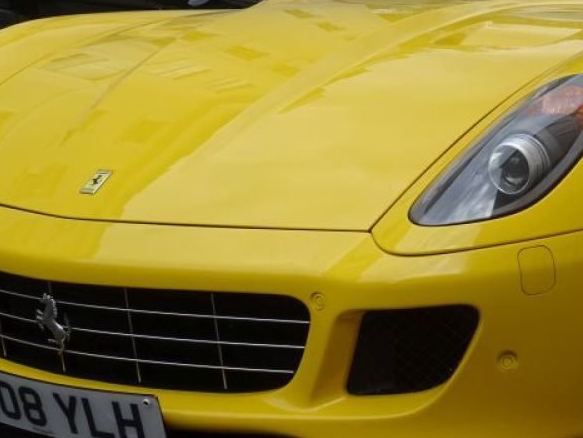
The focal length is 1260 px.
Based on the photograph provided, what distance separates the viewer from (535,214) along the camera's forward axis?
2189 mm

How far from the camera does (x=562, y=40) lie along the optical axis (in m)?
2.78

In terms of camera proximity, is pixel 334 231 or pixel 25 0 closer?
pixel 334 231

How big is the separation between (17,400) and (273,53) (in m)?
1.02

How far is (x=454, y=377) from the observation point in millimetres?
2169

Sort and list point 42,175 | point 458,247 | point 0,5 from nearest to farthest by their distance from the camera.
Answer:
point 458,247
point 42,175
point 0,5

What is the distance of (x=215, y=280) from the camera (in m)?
2.20

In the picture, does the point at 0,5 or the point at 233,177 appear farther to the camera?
the point at 0,5

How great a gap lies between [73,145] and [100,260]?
0.45m

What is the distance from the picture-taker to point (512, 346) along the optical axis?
2.16 metres

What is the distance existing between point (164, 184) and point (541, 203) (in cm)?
72

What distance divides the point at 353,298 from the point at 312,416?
8.9 inches

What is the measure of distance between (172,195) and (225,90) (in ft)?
1.47

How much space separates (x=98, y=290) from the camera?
2.31 meters

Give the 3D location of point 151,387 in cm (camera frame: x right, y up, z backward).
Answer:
(-25, -30, -233)

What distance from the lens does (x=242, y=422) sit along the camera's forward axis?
7.34 ft

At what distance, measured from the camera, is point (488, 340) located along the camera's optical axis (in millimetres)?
2141

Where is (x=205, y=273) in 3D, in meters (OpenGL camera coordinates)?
(-0.15, -0.09, -2.21)

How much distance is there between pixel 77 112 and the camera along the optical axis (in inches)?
110

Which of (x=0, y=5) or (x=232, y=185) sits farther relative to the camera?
(x=0, y=5)

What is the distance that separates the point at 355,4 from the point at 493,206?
1.48 metres

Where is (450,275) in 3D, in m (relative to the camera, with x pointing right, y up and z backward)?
(0.27, -0.10, -2.12)

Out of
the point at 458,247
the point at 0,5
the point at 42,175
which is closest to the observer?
the point at 458,247
